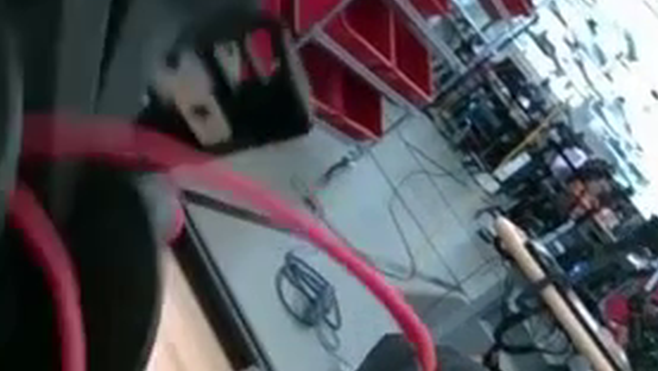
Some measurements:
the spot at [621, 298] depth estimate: 2.90m
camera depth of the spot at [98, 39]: 0.12m
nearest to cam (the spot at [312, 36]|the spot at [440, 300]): the spot at [312, 36]
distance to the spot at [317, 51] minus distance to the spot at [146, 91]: 3.25m
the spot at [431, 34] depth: 3.68m
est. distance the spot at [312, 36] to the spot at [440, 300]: 1.59m
